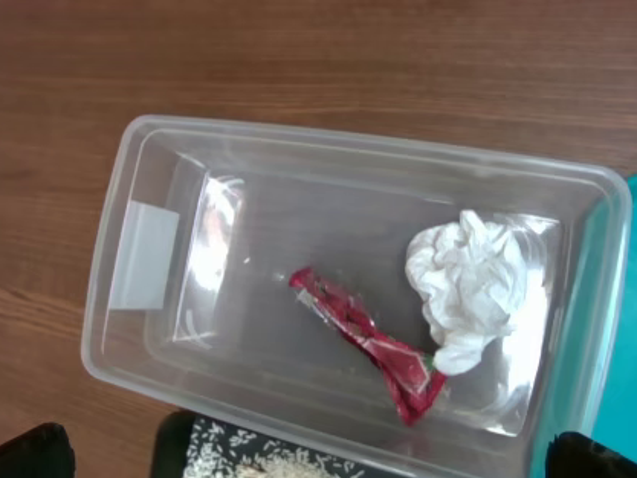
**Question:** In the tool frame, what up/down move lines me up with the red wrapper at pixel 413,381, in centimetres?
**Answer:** 15.0 down

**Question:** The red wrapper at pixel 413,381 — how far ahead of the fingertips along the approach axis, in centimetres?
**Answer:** 21.3

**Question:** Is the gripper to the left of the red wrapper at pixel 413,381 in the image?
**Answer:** yes

